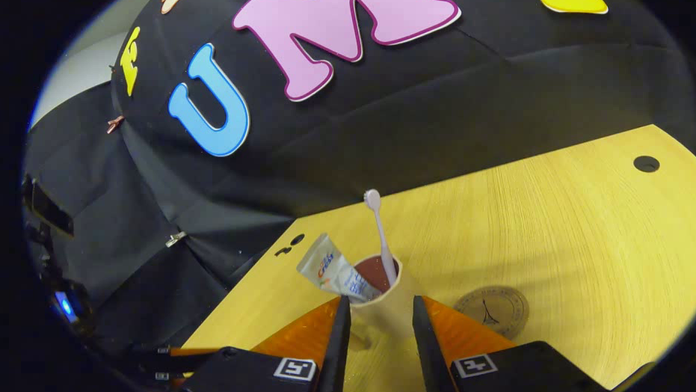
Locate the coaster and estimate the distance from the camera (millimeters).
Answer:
(493, 308), 190 millimeters

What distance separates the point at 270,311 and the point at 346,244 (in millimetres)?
238

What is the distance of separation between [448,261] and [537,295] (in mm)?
142

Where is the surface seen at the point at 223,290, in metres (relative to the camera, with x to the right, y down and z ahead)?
(-0.601, 0.501, 0.942)

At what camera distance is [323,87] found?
408 mm

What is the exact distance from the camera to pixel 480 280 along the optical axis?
0.768 ft

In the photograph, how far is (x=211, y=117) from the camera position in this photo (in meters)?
0.54

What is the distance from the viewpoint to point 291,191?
0.67 meters

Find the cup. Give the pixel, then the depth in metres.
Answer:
(387, 300), 0.196 metres

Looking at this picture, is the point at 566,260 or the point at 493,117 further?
the point at 493,117

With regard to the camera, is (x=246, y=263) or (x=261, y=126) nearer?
(x=261, y=126)

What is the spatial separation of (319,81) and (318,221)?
1.522 feet

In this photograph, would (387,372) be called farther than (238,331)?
No

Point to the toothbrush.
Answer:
(378, 230)

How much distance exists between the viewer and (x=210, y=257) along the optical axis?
0.96 meters

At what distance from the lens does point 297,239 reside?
70.0 cm

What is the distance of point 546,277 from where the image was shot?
173mm

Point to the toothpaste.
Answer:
[334, 272]

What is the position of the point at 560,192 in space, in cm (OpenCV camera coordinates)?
(31.4, -0.6, 25.2)

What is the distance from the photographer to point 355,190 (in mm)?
592

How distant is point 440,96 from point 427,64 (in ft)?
0.22
